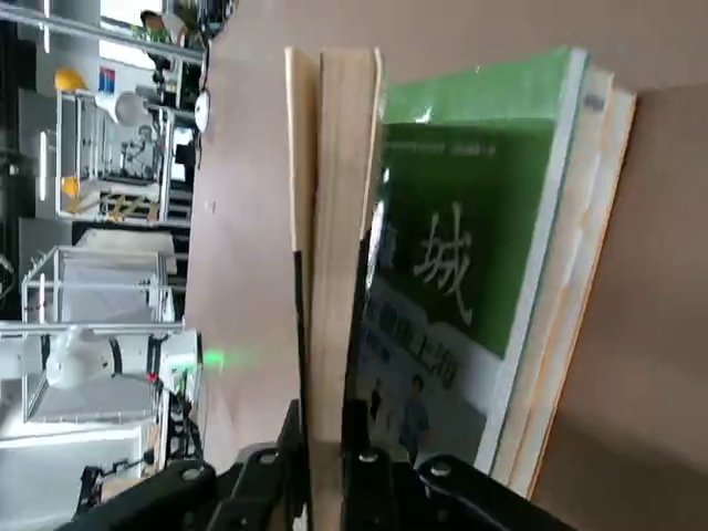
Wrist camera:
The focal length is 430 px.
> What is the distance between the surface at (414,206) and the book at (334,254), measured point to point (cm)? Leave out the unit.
12.9
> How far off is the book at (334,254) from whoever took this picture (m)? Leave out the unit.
0.107
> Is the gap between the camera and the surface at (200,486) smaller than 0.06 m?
no
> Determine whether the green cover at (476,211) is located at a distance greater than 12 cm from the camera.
yes
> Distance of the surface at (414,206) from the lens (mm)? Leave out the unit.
227
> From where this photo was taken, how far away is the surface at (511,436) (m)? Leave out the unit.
0.178
